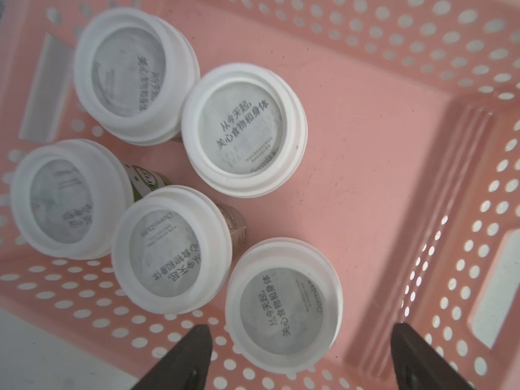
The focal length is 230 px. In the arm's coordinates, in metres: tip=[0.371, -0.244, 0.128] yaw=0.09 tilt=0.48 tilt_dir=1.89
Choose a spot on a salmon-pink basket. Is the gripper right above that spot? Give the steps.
Salmon-pink basket: at (442, 76)
Going straight down, the gripper lands at: (295, 288)
Gap right in the picture ≈ 0.107 m
Gap up in the picture ≈ 0.135 m
Picture right, in the arm's axes = (cos(yaw), sin(yaw)) = (cos(0.09), sin(0.09)) = (0.996, 0.090)
Picture up, in the arm's axes = (-sin(yaw), cos(yaw)) = (-0.090, 0.996)
Move = gap right × picture right + gap up × picture up = 0.107 × (0.996, 0.090) + 0.135 × (-0.090, 0.996) = (0.094, 0.144) m
Goal = tip + move = (0.371, -0.244) + (0.094, 0.144) = (0.465, -0.100) m
Length of the move = √(0.094² + 0.144²) = 0.172 m
Lined up (within 0.02 m)? 0.172 ≥ 0.02, so no
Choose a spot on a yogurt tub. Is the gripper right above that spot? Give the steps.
Yogurt tub: at (284, 293)
Going straight down, the gripper lands at: (295, 288)
Gap right in the picture ≈ -0.006 m
Gap up in the picture ≈ -0.003 m
Picture right, in the arm's axes = (cos(yaw), sin(yaw)) = (cos(0.09), sin(0.09)) = (0.996, 0.090)
Picture up, in the arm's axes = (-sin(yaw), cos(yaw)) = (-0.090, 0.996)
Move = gap right × picture right + gap up × picture up = -0.006 × (0.996, 0.090) + (-0.003) × (-0.090, 0.996) = (-0.006, -0.004) m
Goal = tip + move = (0.371, -0.244) + (-0.006, -0.004) = (0.365, -0.248) m
Length of the move = √((-0.006)² + (-0.004)²) = 0.007 m
Lined up (within 0.02 m)? 0.007 < 0.02, so yes
